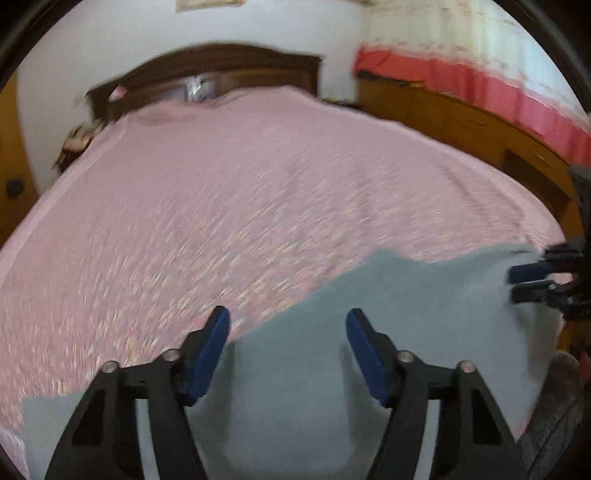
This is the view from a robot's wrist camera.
Comparing point [229, 65] with point [404, 431], the nearer to the camera is point [404, 431].
Comparing point [439, 360] with point [313, 300], the nearer to the camera is point [439, 360].
Comparing point [455, 126] with point [412, 304], the nearer to the camera is point [412, 304].
The estimated depth of point [365, 237] from the camera is 0.22 m.
In the real scene, point [229, 65] and point [455, 126] are separated by 2.11 m, point to point.
A string stretched from point [439, 360] to point [412, 304] would measure 0.05 m.
